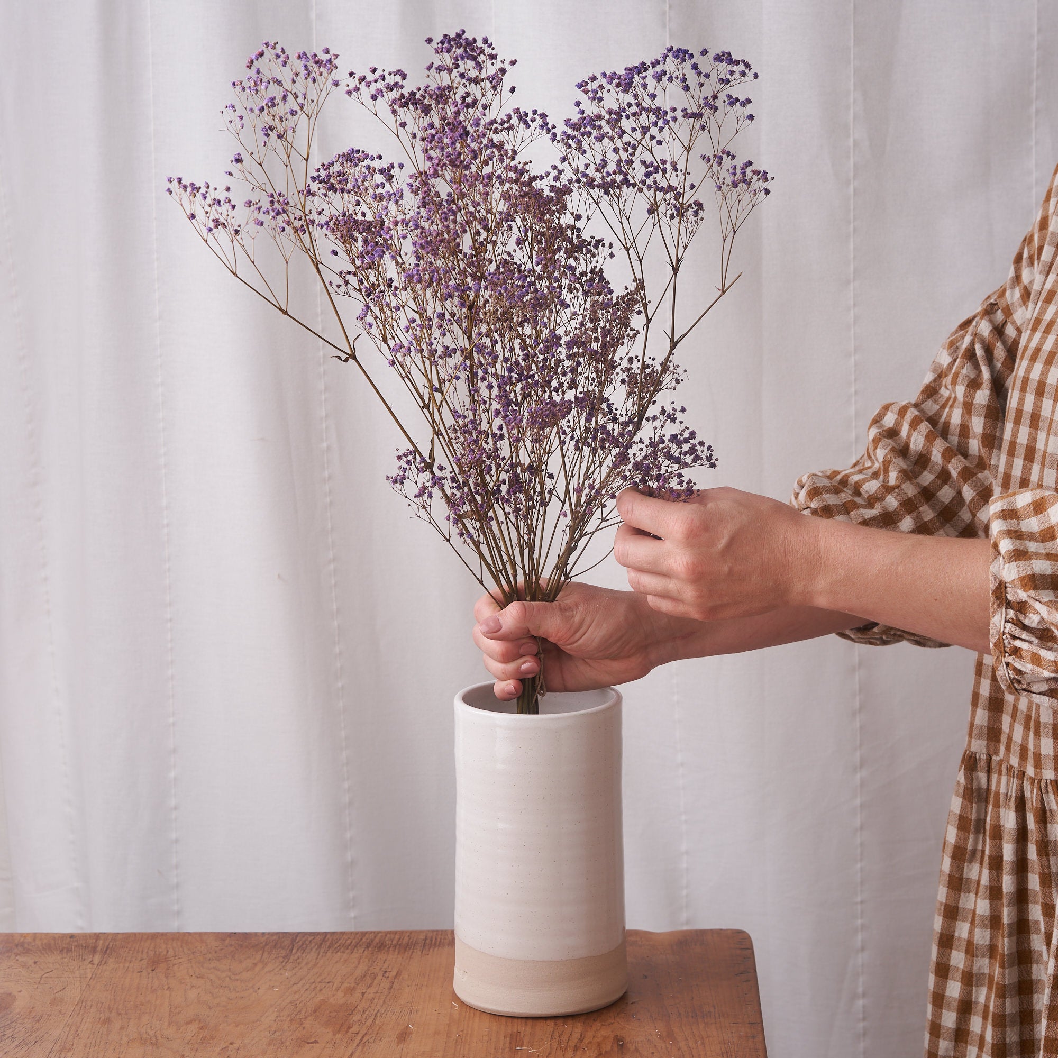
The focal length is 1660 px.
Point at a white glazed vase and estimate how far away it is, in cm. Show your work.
Position in the image: (538, 855)
Endpoints: (538, 1013), (541, 699)
Span in the image = √((541 - 538)² + (1013 - 699)²) = 314 px
True span ≈ 18.5 cm
Depth = focal length × true span / span in the image = 1660 × 18.5 / 314 = 97.8 cm
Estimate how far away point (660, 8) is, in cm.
137.1
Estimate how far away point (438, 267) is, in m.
0.923
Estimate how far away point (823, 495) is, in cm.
112.1
